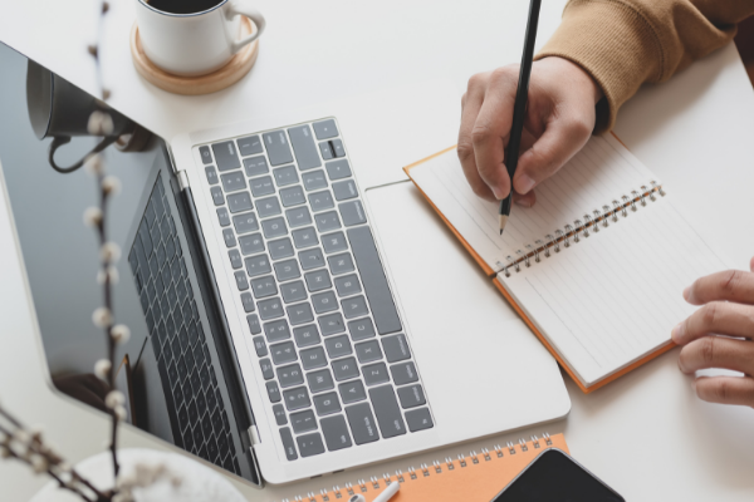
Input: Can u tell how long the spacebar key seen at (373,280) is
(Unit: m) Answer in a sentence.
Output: At its longest, the spacebar key seen at (373,280) measures roughly 0.085 m.
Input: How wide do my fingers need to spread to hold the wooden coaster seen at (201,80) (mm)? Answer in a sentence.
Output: The physical width of the wooden coaster seen at (201,80) comes out to 99 mm.
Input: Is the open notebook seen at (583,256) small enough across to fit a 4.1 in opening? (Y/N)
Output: N
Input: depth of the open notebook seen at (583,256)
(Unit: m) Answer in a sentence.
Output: In this image, the depth of the open notebook seen at (583,256) is roughly 0.780 m.
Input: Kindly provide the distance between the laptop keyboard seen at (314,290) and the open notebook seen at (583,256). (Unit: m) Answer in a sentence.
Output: The real-world distance between the laptop keyboard seen at (314,290) and the open notebook seen at (583,256) is approximately 0.210 m.
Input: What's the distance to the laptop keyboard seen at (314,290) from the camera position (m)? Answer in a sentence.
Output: Seen from the camera, the laptop keyboard seen at (314,290) lies at a depth of 0.772 m.
